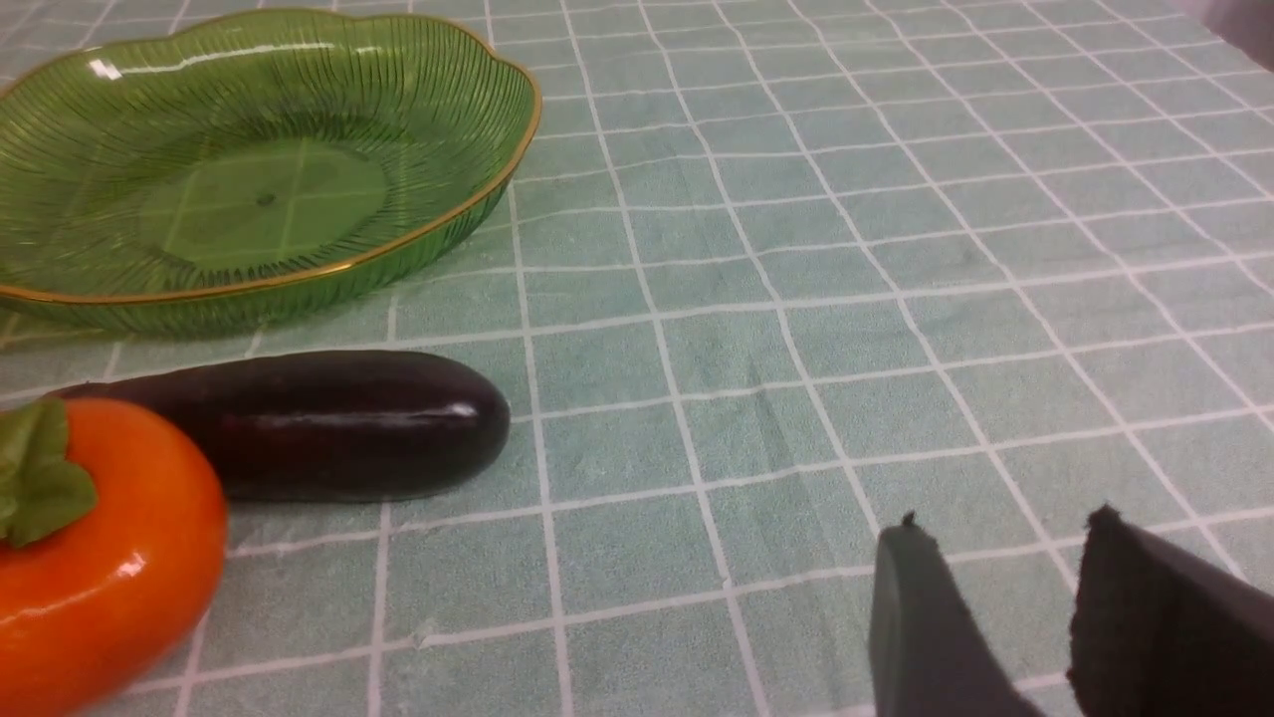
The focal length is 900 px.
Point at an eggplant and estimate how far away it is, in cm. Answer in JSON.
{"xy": [338, 426], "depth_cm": 25.8}
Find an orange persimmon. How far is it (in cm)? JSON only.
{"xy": [107, 586], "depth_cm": 20.2}
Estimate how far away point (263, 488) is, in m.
0.263
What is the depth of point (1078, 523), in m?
0.275
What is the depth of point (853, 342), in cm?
33.8
